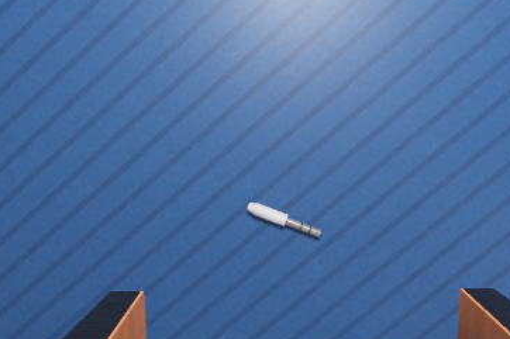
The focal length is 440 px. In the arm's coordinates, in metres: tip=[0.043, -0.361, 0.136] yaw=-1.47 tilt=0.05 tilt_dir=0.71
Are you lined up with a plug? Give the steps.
Plug: at (281, 218)
Spot straight below the gripper: (288, 204)
Error right in the image ≈ -0.006 m
Error up in the image ≈ -0.010 m
Image right, in the arm's axes = (cos(yaw), sin(yaw)) = (cos(-1.47), sin(-1.47)) = (0.101, -0.995)
Image up, in the arm's axes = (-sin(yaw), cos(yaw)) = (0.995, 0.101)
Move = error right * image right + error up * image up = -0.006 * (0.101, -0.995) + (-0.010) * (0.995, 0.101) = (-0.011, 0.005) m
New position = tip + move = (0.043, -0.361) + (-0.011, 0.005) = (0.032, -0.356) m
Length of the move = sqrt((-0.011)^2 + 0.005^2) = 0.012 m
Lined up (within 0.02 m)? 0.012 < 0.02, so yes
